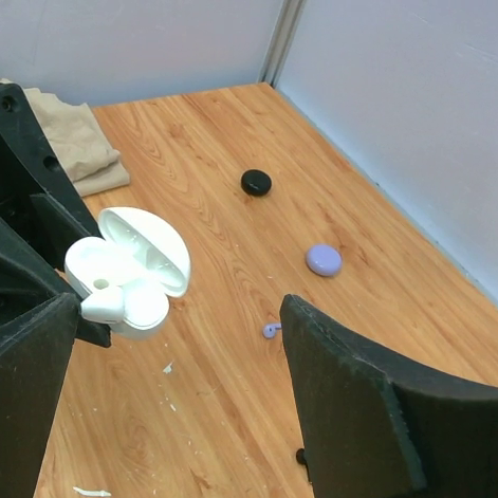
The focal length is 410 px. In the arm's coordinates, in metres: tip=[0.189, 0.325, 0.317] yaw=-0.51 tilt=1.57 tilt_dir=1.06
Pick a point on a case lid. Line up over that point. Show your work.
Case lid: at (136, 229)
Going straight down, the gripper lands at: (126, 480)
Gap right in the image ≈ -0.017 m, after correcting for the viewing angle (in raw pixels, the point is right of the landing spot)
Gap up in the image ≈ 0.030 m
Image right, in the arm's axes = (cos(yaw), sin(yaw)) = (cos(-0.51), sin(-0.51)) = (0.873, -0.488)
Image up, in the arm's axes = (-sin(yaw), cos(yaw)) = (0.488, 0.873)
Move = gap right × image right + gap up × image up = -0.017 × (0.873, -0.488) + 0.030 × (0.488, 0.873) = (0.000, 0.034) m
New position = tip + move = (0.189, 0.325) + (0.000, 0.034) = (0.189, 0.359) m
Length of the move = √(0.000² + 0.034²) = 0.034 m
Lined up already (within 0.02 m)? 0.034 ≥ 0.02, so no
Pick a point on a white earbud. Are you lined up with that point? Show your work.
White earbud: at (104, 307)
Going straight down, the gripper lands at: (126, 480)
Gap right in the image ≈ -0.026 m
Gap up in the image ≈ 0.004 m
Image right, in the arm's axes = (cos(yaw), sin(yaw)) = (cos(-0.51), sin(-0.51)) = (0.873, -0.488)
Image up, in the arm's axes = (-sin(yaw), cos(yaw)) = (0.488, 0.873)
Move = gap right × image right + gap up × image up = -0.026 × (0.873, -0.488) + 0.004 × (0.488, 0.873) = (-0.021, 0.016) m
New position = tip + move = (0.189, 0.325) + (-0.021, 0.016) = (0.168, 0.341) m
Length of the move = √((-0.021)² + 0.016²) = 0.026 m
Lined up (within 0.02 m)? 0.026 ≥ 0.02, so no
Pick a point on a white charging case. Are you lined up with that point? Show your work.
White charging case: at (141, 256)
Going straight down, the gripper lands at: (126, 480)
Gap right in the image ≈ -0.014 m, after correcting for the viewing angle (in raw pixels, the point is right of the landing spot)
Gap up in the image ≈ 0.025 m
Image right, in the arm's axes = (cos(yaw), sin(yaw)) = (cos(-0.51), sin(-0.51)) = (0.873, -0.488)
Image up, in the arm's axes = (-sin(yaw), cos(yaw)) = (0.488, 0.873)
Move = gap right × image right + gap up × image up = -0.014 × (0.873, -0.488) + 0.025 × (0.488, 0.873) = (0.000, 0.029) m
New position = tip + move = (0.189, 0.325) + (0.000, 0.029) = (0.189, 0.354) m
Length of the move = √(0.000² + 0.029²) = 0.029 m
Lined up (within 0.02 m)? 0.029 ≥ 0.02, so no
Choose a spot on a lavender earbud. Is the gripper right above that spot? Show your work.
Lavender earbud: at (270, 328)
Going straight down, the gripper lands at: (126, 480)
Gap right in the image ≈ 0.155 m
Gap up in the image ≈ 0.167 m
Image right, in the arm's axes = (cos(yaw), sin(yaw)) = (cos(-0.51), sin(-0.51)) = (0.873, -0.488)
Image up, in the arm's axes = (-sin(yaw), cos(yaw)) = (0.488, 0.873)
Move = gap right × image right + gap up × image up = 0.155 × (0.873, -0.488) + 0.167 × (0.488, 0.873) = (0.217, 0.070) m
New position = tip + move = (0.189, 0.325) + (0.217, 0.070) = (0.406, 0.395) m
Length of the move = √(0.217² + 0.070²) = 0.228 m
Lined up (within 0.02 m)? 0.228 ≥ 0.02, so no
